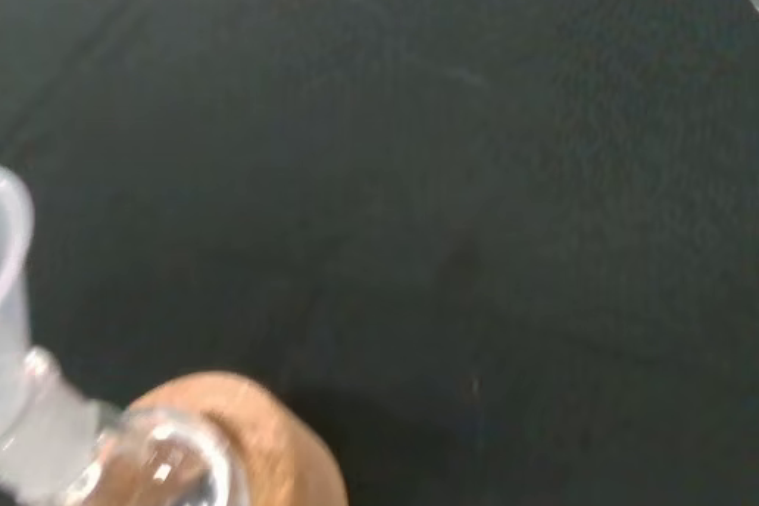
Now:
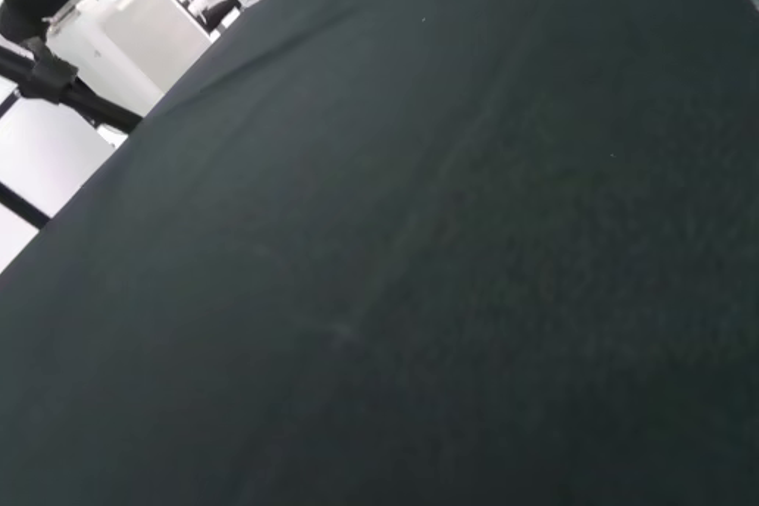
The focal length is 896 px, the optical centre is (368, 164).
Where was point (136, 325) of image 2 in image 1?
[216, 39]
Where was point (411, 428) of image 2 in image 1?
[550, 154]
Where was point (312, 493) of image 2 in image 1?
[468, 188]
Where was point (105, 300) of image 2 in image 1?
[162, 9]
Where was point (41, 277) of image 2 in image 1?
out of view
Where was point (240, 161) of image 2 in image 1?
out of view
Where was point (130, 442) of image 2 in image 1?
[256, 135]
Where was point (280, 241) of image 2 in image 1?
out of view
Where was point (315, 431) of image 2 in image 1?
[458, 147]
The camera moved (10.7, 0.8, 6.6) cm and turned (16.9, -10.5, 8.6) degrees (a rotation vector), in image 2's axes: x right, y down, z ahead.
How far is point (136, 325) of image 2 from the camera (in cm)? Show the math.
In image 1: (216, 39)
Lens distortion: small
Corrected for the turn = (216, 39) rotated by (-16.9, 10.5, -8.6) degrees = (385, 317)
Disparity in x = 385 - 136 = 249 px
Pixels from centre = 385 - 368 = 17 px
Depth = (focal length · move right - pixels from centre · move ahead) / disparity = (896 · 10.7 - 17 · 6.6) / 249 = (9587.2 - 112.2) / 249 = 9475 / 249 = 38.1 cm
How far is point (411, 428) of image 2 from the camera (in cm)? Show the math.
In image 1: (550, 154)
Lens distortion: small
Corrected for the turn = (550, 154) rotated by (-16.9, 10.5, -8.6) degrees = (758, 389)
Disparity in x = 758 - 411 = 347 px
Pixels from centre = 758 - 368 = 390 px
Depth = (focal length · move right - pixels from centre · move ahead) / disparity = (896 · 10.7 - 390 · 6.6) / 347 = (9587.2 - 2574) / 347 = 7013.2 / 347 = 20.2 cm
